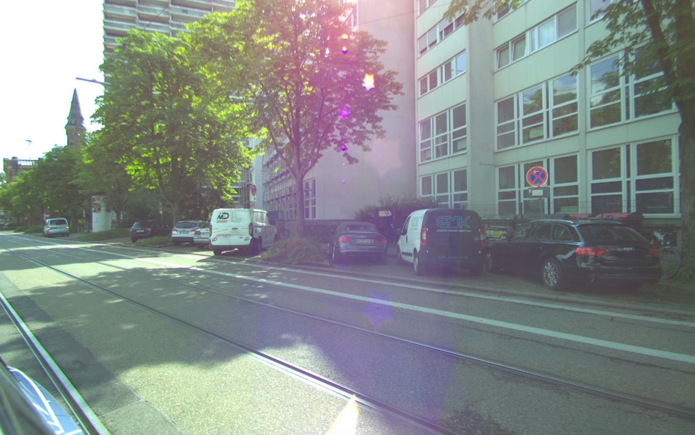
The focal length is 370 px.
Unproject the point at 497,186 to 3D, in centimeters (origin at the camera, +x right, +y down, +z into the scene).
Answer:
(869, -174, 2180)

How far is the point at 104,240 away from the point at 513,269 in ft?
107

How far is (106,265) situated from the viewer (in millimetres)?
13196

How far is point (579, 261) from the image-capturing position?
7120 millimetres

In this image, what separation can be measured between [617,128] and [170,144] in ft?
80.9

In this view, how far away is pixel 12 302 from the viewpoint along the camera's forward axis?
7.02 m

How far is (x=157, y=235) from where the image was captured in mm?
26286

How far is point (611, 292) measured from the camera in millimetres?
7189

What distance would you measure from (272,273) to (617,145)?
14817 millimetres

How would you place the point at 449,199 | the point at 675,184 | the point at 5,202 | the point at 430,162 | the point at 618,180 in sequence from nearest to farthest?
the point at 675,184 → the point at 618,180 → the point at 449,199 → the point at 430,162 → the point at 5,202

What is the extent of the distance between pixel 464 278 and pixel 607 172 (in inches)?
490

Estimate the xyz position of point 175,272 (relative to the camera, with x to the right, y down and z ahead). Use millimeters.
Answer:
(-5139, 1576, 11007)

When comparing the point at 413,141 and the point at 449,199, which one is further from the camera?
the point at 413,141

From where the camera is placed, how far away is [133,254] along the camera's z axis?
57.9 feet

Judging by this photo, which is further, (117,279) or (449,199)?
(449,199)

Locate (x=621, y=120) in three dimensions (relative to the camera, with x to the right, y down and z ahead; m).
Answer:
(11.14, -3.81, 15.40)

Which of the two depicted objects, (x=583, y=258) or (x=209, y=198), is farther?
(x=209, y=198)

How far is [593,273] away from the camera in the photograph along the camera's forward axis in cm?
678

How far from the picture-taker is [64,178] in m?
44.5

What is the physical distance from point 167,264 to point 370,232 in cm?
731

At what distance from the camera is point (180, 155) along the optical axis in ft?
81.8

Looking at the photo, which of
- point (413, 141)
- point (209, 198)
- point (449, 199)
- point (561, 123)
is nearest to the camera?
point (561, 123)

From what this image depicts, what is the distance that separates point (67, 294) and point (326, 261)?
7049mm
